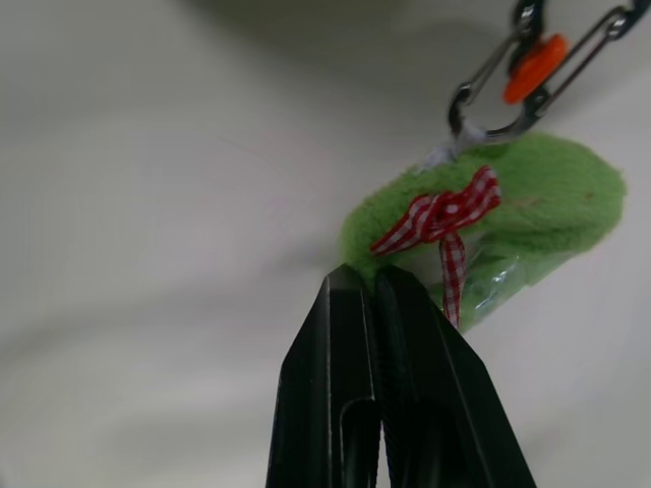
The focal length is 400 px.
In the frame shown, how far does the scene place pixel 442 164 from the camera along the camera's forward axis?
0.288ft

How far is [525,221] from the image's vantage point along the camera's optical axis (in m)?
0.09

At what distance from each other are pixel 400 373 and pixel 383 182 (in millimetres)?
44

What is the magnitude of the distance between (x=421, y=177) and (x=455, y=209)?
1.0cm

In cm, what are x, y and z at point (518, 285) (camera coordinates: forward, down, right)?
(10.0, 1.0, 5.0)

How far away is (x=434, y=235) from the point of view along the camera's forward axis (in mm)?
86

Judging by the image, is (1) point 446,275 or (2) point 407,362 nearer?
(2) point 407,362

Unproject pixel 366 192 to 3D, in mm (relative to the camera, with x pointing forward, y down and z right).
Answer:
(91, -12, 11)

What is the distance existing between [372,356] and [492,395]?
20 mm

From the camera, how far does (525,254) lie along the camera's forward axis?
9.6 cm

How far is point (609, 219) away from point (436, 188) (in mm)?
40

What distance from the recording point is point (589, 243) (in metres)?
0.09

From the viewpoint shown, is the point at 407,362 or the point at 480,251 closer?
the point at 407,362

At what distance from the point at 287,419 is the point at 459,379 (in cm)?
2.7

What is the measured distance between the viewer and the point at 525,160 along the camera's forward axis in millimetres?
90

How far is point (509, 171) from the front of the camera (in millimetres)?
91

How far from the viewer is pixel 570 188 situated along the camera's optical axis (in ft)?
0.29

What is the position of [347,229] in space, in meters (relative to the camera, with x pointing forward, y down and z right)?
(0.092, -0.003, 0.006)

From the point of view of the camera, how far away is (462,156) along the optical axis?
8.8 centimetres
